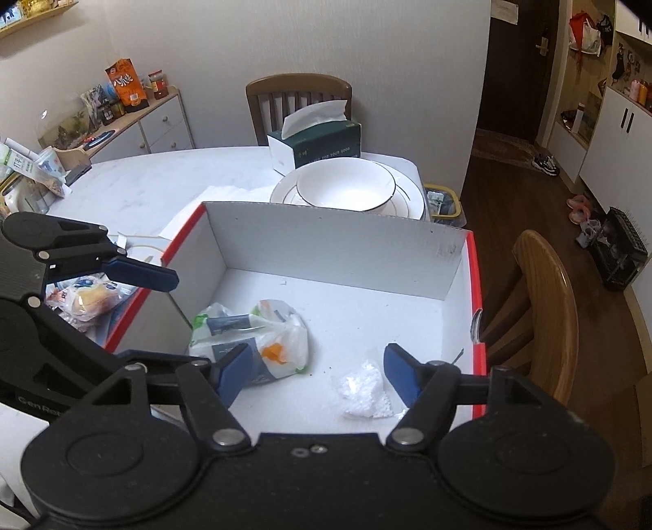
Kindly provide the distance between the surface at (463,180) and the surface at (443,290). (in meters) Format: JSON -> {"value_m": 1.113}
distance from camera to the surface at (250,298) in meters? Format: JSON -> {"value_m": 0.347}
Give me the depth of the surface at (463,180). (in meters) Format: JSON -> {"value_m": 1.198}
